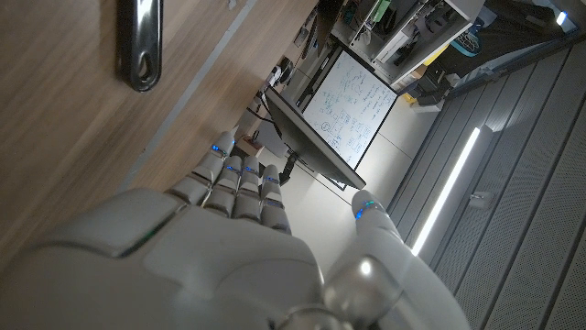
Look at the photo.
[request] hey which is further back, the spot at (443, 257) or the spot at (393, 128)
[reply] I'd go with the spot at (393, 128).
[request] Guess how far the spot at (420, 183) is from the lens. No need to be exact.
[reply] It's 2.0 m away.
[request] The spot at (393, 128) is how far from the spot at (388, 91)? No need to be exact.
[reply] Just about 0.4 m.
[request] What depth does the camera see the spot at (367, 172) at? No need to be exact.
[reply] 2.2 m.
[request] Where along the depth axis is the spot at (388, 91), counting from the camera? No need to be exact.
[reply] It's roughly 2.0 m from the lens.
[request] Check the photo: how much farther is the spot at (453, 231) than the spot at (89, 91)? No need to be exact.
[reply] Something like 1.4 m.
